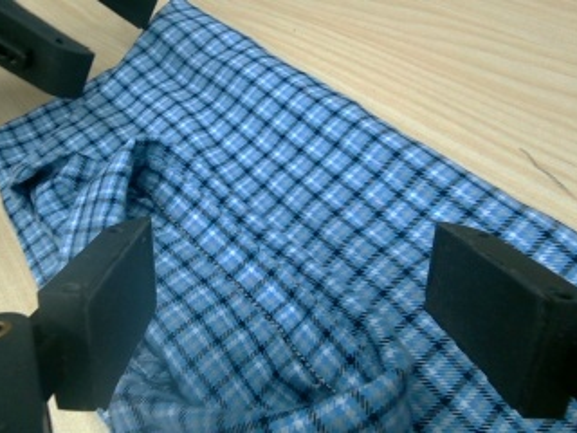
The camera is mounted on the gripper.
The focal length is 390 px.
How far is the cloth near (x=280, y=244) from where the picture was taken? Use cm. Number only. 14.2
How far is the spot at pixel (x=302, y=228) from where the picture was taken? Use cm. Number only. 14.9
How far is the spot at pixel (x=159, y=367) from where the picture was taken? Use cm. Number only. 12.3
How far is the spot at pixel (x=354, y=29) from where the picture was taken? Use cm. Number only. 24.2
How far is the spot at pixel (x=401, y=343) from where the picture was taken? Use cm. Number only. 12.0
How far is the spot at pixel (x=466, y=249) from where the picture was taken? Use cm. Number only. 7.8
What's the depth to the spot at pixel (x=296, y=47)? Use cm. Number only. 23.5
